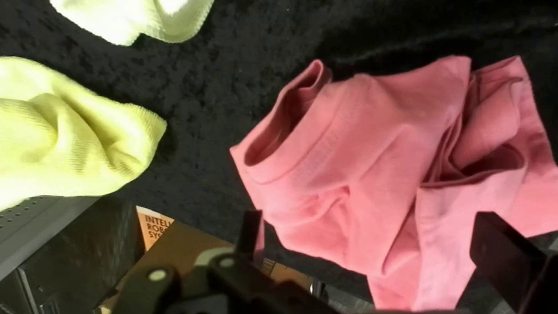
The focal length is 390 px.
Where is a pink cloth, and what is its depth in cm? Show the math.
Location: (339, 187)
Endpoints: (287, 247), (530, 87)
Size in the image = √((530 - 287)² + (247 - 87)²) = 291 px
Physical size ≈ 16.2 cm
Depth = focal length · physical size / size in the image = 390 · 16.2 / 291 = 21.7 cm
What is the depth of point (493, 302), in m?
0.304
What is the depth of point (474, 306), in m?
0.311
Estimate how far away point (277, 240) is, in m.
0.329
